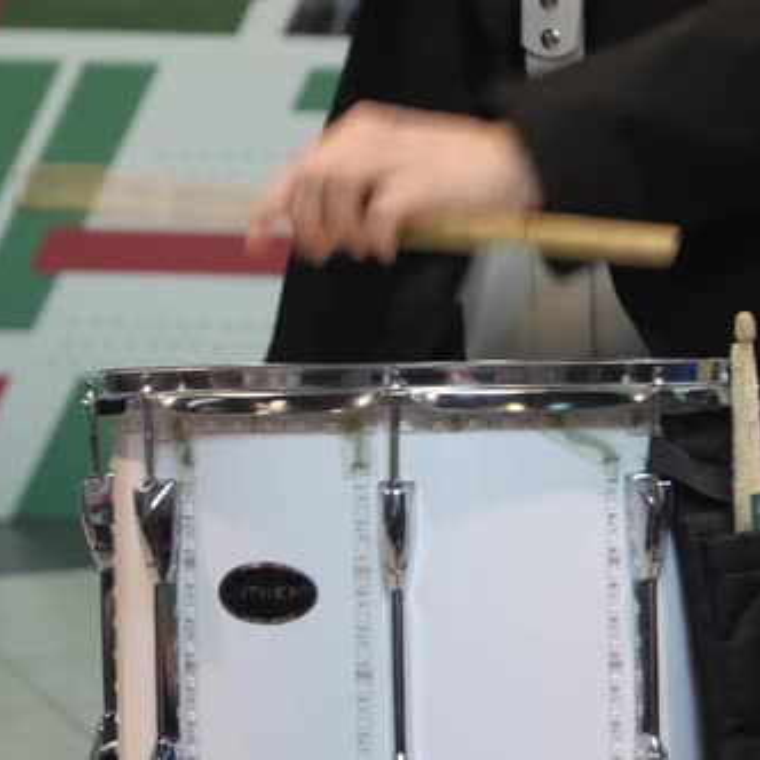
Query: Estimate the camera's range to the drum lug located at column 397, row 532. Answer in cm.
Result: 155.8 cm
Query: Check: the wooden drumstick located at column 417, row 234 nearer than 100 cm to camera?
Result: no
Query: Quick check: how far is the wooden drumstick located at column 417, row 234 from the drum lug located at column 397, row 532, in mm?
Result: 198 mm
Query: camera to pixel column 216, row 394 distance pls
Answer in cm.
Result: 159.2 cm
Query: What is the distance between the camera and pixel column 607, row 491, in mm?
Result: 1573 mm
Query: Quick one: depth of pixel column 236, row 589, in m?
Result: 1.582 m
